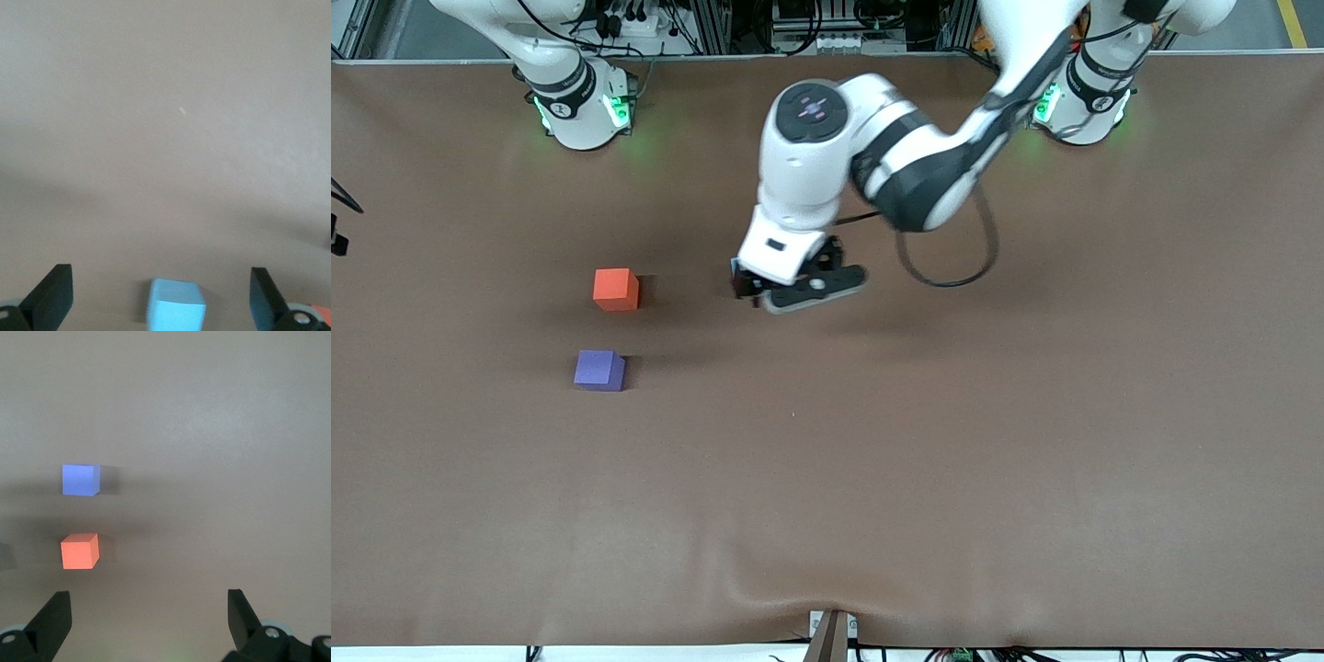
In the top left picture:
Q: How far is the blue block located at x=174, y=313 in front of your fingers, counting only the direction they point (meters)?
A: around 0.186 m
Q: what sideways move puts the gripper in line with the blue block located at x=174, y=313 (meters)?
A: right by 0.003 m
